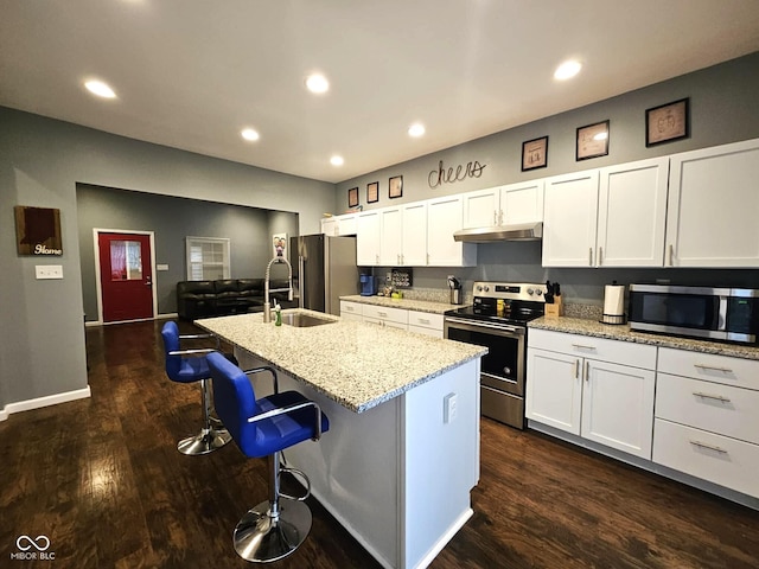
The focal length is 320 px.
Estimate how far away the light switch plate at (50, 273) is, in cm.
293.2
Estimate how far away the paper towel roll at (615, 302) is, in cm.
237.7
